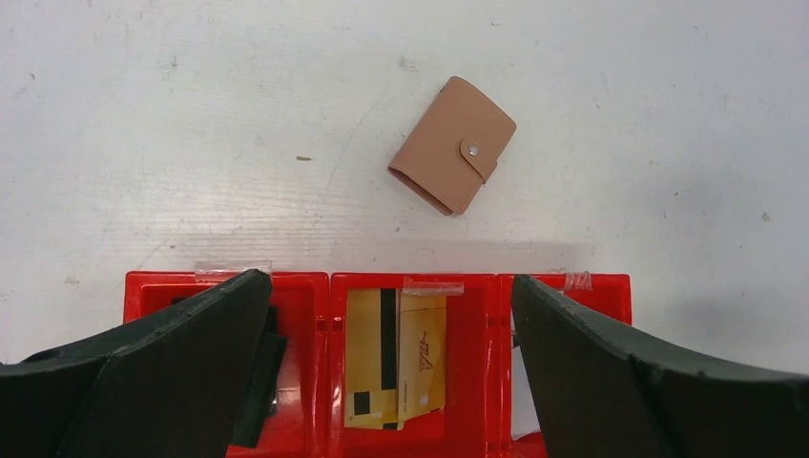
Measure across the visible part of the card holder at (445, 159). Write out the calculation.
Actual size ~ 8.0 cm
Edges: (418, 121), (491, 173)
Apparent size = sqrt((491 - 418)**2 + (173 - 121)**2) = 90 px
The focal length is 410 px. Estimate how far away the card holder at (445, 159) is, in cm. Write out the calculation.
Distance = focal length * actual size / apparent size = 410 * 8.0 / 90 = 36.4 cm
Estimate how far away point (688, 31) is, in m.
0.467
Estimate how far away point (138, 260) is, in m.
0.314
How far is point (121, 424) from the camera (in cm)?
7.3
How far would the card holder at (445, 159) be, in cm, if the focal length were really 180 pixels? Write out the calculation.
Distance = focal length * actual size / apparent size = 180 * 8.0 / 90 = 16.0 cm
